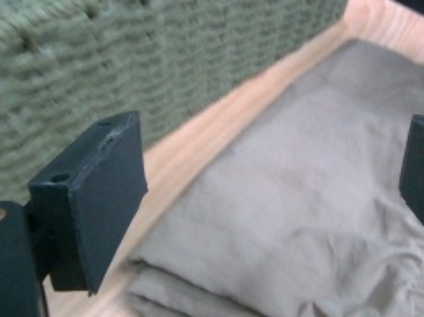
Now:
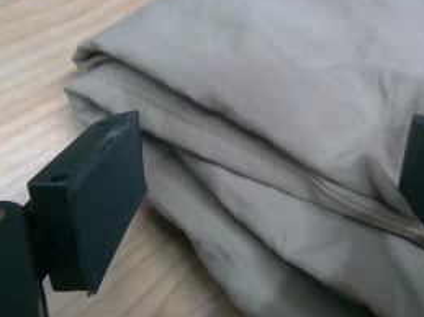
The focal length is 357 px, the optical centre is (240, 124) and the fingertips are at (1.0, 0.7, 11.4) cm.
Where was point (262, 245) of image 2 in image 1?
out of view
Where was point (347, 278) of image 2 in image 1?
out of view
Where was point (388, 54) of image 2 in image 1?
[332, 210]
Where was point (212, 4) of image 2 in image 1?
[210, 211]
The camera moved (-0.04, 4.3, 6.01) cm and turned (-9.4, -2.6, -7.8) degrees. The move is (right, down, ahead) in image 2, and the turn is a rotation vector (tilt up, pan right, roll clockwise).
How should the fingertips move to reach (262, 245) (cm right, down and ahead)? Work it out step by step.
Match in image 1: out of view, so can't triangulate
Depth ≈ 8.8 cm
Right of the camera = (x - centre x) × depth / focal length = (262 - 240) × 8.8 / 357 = 0.5 cm
Down from the camera = (y - centre y) × depth / focal length = (245 - 124) × 8.8 / 357 = 3.0 cm
Offset = (right, down, depth) - fingertips = (0.5, 3.0, 8.8) - (1.0, 0.7, 11.4) = (-0.5, 2.3, -2.6) cm
Between the fingers? maybe
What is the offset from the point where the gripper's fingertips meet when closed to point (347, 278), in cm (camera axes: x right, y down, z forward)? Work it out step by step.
Match in image 1: out of view, so can't triangulate
Depth ≈ 8.3 cm
Right of the camera = (x - centre x) × depth / focal length = (347 - 240) × 8.3 / 357 = 2.5 cm
Down from the camera = (y - centre y) × depth / focal length = (278 - 124) × 8.3 / 357 = 3.6 cm
Offset = (right, down, depth) - fingertips = (2.5, 3.6, 8.3) - (1.0, 0.7, 11.4) = (1.5, 2.9, -3.1) cm
Between the fingers? no
